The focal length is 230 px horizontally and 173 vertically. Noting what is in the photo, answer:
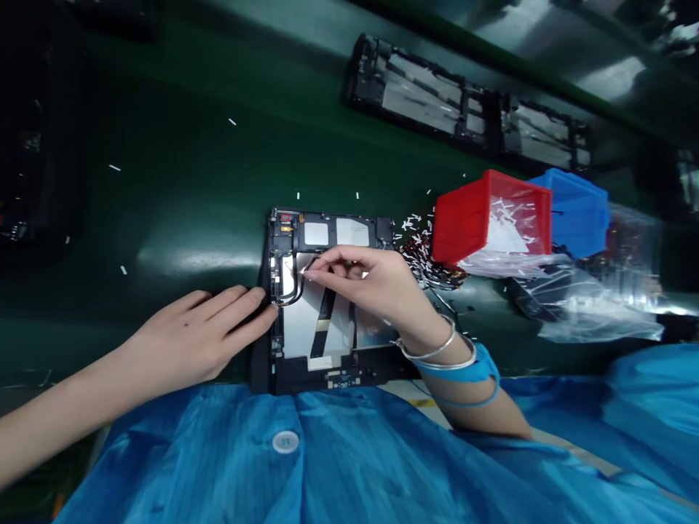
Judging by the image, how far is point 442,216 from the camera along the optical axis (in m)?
0.341

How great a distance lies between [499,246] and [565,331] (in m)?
0.201

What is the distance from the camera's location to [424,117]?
35.6 cm

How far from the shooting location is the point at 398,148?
1.102 feet

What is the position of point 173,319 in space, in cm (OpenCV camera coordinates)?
(-12.2, 5.5, 13.3)

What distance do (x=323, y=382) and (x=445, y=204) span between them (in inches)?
12.47

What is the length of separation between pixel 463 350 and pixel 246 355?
0.189 meters

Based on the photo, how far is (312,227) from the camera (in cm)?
24.1

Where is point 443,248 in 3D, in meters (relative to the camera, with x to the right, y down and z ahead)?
(0.111, -0.023, 0.327)

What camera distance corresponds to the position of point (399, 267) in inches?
7.74

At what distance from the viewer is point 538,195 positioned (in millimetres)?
349

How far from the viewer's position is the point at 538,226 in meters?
0.342

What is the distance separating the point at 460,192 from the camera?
0.320m

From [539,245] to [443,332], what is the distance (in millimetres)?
218

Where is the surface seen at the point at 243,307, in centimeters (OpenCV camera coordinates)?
(-7.9, 4.6, 15.6)

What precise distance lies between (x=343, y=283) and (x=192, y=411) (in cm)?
19.4

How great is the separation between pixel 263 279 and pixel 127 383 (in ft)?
0.459

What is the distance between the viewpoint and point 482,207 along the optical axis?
292 millimetres
